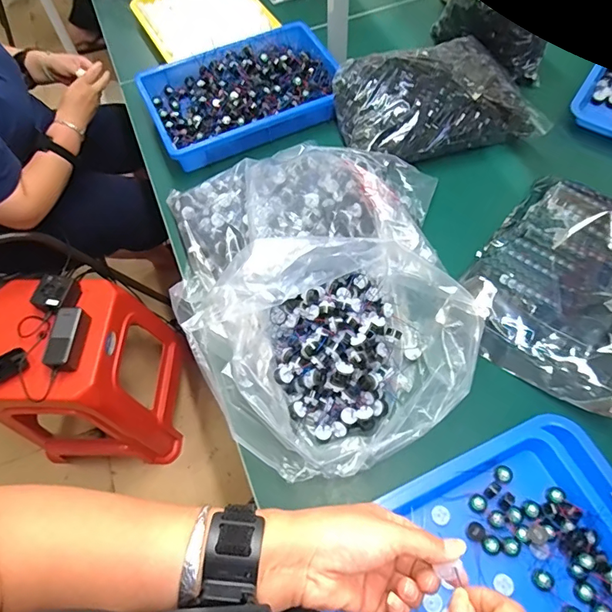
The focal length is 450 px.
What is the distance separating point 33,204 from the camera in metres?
0.95

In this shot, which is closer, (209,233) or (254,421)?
(254,421)

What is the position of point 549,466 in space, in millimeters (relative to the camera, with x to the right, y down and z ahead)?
(308, 203, 571)

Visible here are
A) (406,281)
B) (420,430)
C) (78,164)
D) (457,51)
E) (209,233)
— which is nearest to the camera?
(420,430)

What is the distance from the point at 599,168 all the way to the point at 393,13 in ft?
2.01

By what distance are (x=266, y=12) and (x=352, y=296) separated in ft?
2.73

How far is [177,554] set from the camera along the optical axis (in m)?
0.28

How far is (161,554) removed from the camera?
281 mm

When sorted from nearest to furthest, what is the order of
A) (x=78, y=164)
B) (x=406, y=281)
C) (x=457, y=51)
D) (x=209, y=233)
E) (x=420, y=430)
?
(x=420, y=430)
(x=406, y=281)
(x=209, y=233)
(x=457, y=51)
(x=78, y=164)

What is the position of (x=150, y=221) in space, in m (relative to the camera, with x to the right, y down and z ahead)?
(-0.465, -0.253, 1.351)

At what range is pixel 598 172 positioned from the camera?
2.763 ft

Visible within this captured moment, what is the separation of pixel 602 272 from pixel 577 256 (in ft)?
0.13

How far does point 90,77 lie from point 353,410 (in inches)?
37.04

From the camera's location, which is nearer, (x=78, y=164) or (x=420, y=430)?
(x=420, y=430)

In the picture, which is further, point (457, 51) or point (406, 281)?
point (457, 51)

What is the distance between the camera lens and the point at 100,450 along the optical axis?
1.20m

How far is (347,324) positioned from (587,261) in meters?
0.39

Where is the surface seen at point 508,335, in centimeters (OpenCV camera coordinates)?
(29.7, 4.3, 65.9)

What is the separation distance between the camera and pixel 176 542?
0.940 feet

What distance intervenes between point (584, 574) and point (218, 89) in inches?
37.35

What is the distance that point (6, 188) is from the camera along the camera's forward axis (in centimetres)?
89.3

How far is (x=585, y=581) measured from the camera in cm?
50.9

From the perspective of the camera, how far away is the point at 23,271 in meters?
1.23
